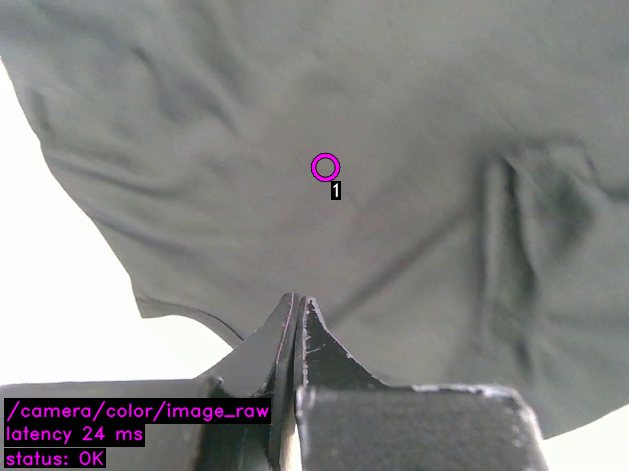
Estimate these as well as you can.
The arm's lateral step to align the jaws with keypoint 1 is 0.4 in right.
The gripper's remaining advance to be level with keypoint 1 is 2.9 in.
